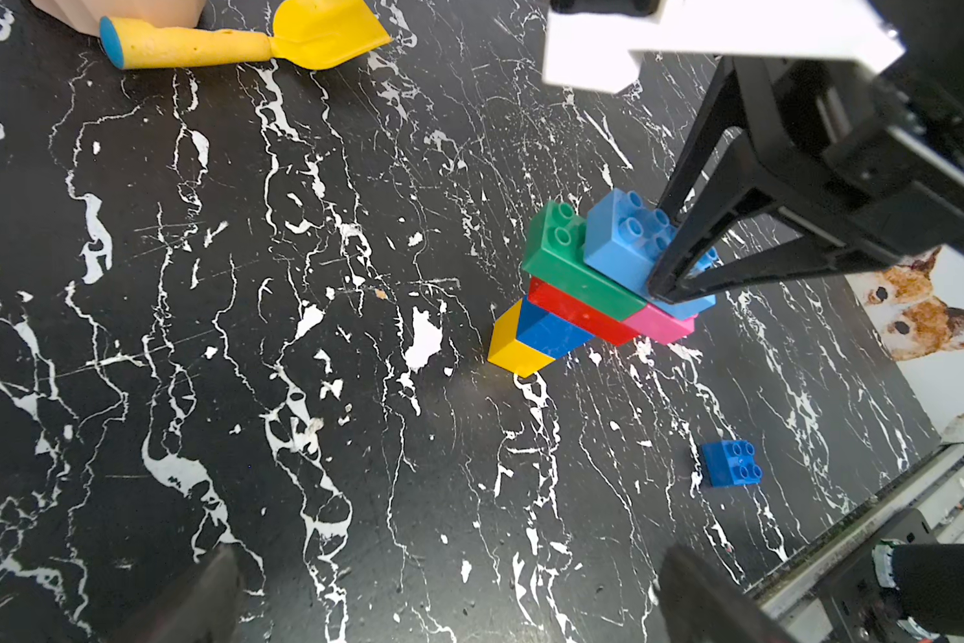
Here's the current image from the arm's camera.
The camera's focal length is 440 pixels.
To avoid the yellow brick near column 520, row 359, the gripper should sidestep left.
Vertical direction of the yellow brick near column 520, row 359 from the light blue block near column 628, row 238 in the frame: down
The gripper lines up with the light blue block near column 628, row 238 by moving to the right.
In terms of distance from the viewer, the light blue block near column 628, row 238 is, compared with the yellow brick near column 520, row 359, closer.
